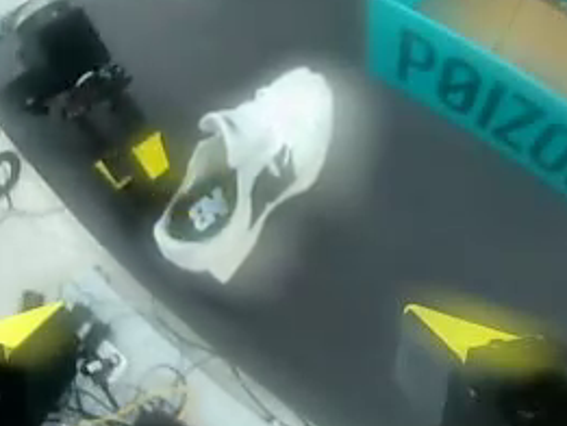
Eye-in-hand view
What would the shoe near (263, 151) measure tip to tip? Answer in a sentence. In the real world, the longest dimension of the shoe near (263, 151) is about 26.7 cm.
Report the depth value at the shoe near (263, 151). Answer in a sentence. The shoe near (263, 151) is at a depth of 48.9 cm.
